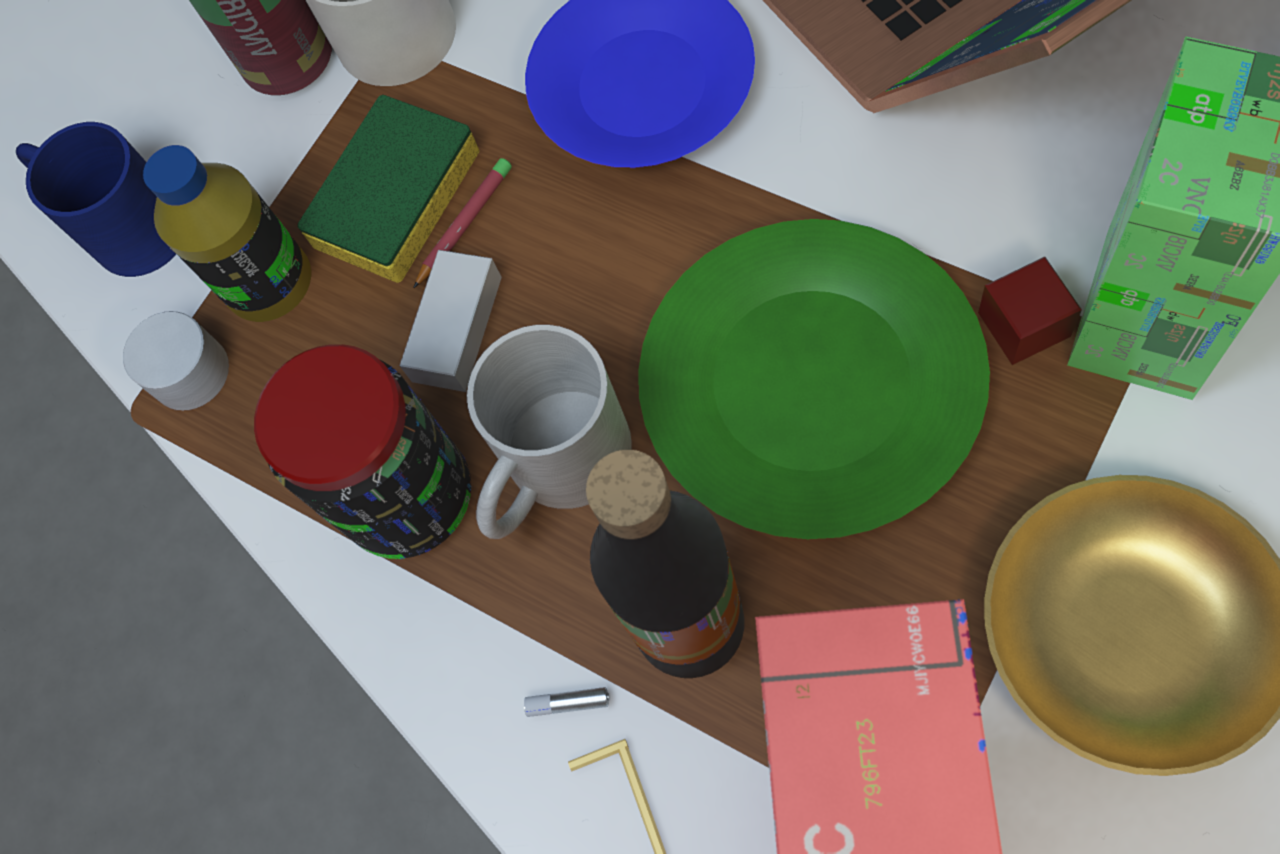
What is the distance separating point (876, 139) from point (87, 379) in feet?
4.658

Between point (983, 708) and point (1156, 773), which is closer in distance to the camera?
point (1156, 773)

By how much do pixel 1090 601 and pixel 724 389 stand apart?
22.7 cm

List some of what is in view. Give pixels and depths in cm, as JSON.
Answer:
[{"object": "pen", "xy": [466, 216], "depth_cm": 79.3}]

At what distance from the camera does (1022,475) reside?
2.280 feet

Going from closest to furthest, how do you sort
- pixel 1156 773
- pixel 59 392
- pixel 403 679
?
pixel 1156 773 → pixel 403 679 → pixel 59 392

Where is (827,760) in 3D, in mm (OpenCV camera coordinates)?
(53, 94, 360)

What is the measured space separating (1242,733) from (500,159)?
0.526 meters

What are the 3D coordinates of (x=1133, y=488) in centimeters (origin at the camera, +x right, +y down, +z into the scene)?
(25.2, 3.1, 65.5)

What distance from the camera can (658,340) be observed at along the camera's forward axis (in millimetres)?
739

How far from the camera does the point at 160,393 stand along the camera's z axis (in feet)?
2.480

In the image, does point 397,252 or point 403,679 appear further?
point 397,252

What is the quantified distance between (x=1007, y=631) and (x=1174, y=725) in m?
0.090

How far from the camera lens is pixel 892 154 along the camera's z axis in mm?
778

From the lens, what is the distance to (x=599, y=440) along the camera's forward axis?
66.4 centimetres

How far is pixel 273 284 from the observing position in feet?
2.516

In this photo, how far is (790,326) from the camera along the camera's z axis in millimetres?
741

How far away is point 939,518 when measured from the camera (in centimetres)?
69.3
